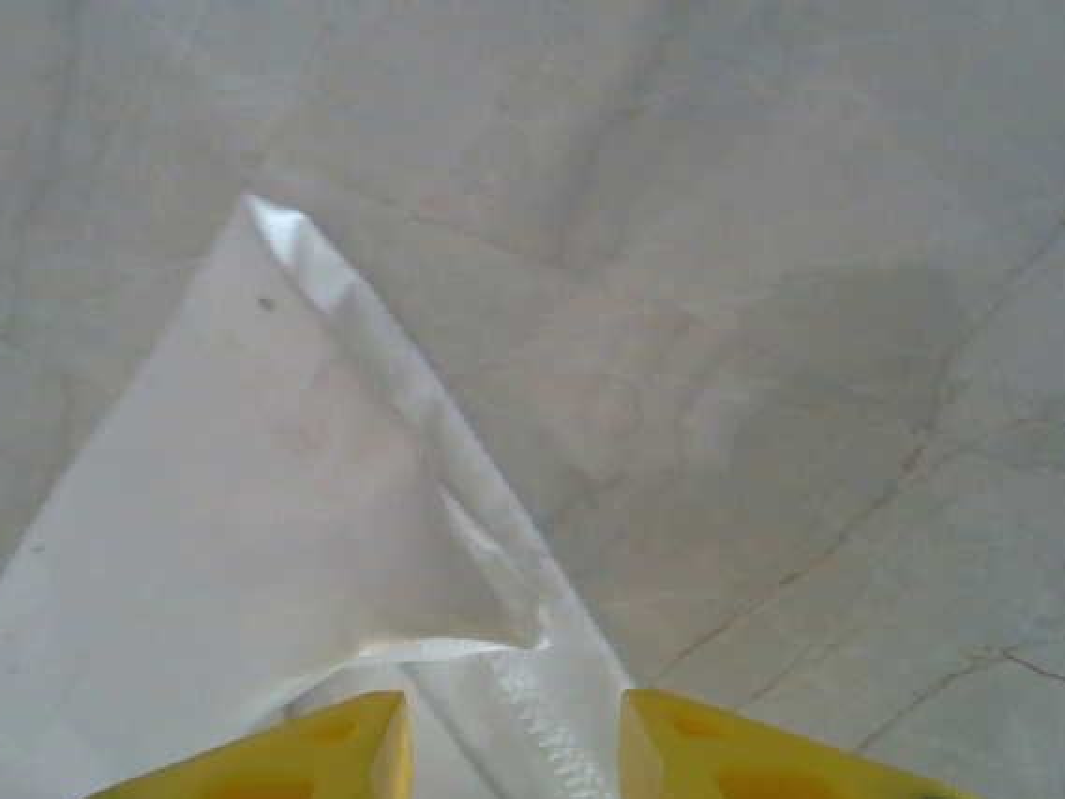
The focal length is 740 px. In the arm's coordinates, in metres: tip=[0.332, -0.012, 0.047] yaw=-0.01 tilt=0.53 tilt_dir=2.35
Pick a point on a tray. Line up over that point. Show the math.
Tray: pixel (231, 543)
Going straight down, the gripper lands at: (589, 640)
Error right in the image ≈ -0.076 m
Error up in the image ≈ 0.011 m
Image right, in the arm's axes = (cos(yaw), sin(yaw)) = (cos(-0.01), sin(-0.01)) = (1.000, -0.010)
Image up, in the arm's axes = (-sin(yaw), cos(yaw)) = (0.010, 1.000)
Move = error right × image right + error up × image up = -0.076 × (1.000, -0.010) + 0.011 × (0.010, 1.000) = (-0.076, 0.012) m
New position = tip + move = (0.332, -0.012) + (-0.076, 0.012) = (0.256, 0.000) m
Length of the move = √((-0.076)² + 0.012²) = 0.077 m
Lined up to begin with (within 0.02 m)? 0.077 ≥ 0.02, so no
